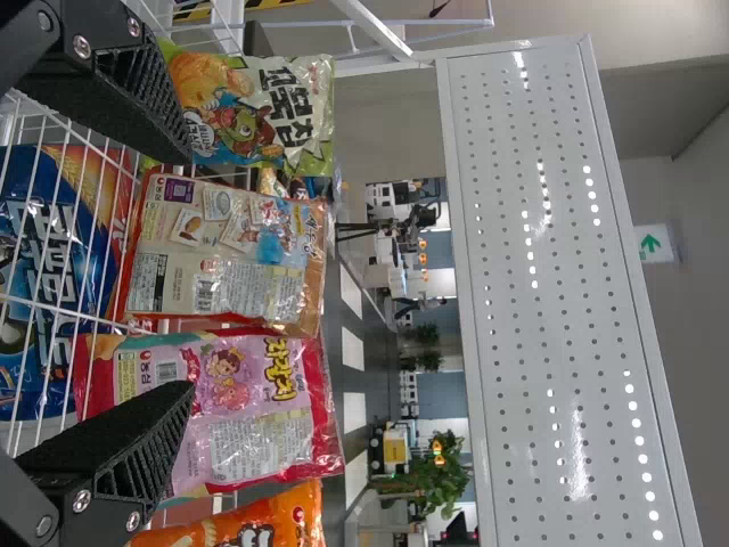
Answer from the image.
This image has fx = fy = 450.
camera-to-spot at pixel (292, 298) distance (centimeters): 47
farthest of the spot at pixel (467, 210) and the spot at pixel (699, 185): spot at pixel (699, 185)
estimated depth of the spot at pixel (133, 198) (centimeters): 49
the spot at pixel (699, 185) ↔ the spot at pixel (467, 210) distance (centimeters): 232
